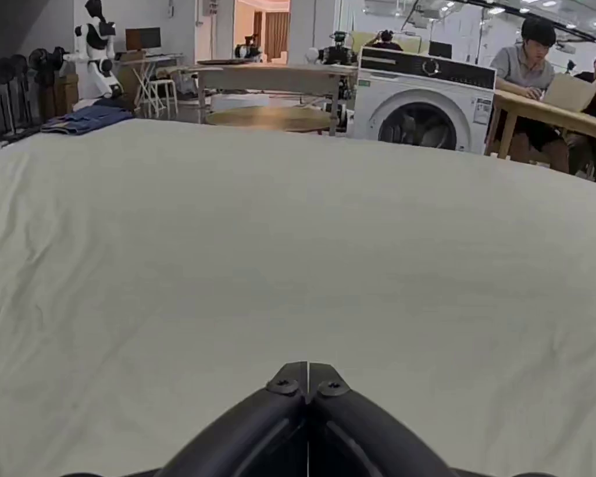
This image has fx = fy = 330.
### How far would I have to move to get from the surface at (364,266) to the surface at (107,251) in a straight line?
31.5 cm

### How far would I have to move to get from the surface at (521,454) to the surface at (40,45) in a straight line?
608.0 cm

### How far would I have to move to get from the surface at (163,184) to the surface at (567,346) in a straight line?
63.4 cm

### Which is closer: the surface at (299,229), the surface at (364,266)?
The surface at (364,266)

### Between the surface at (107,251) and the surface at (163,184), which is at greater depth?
The surface at (163,184)

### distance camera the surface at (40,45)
344.8 cm

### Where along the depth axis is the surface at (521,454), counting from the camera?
17.5 cm

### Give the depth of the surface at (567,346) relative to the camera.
25.7 cm

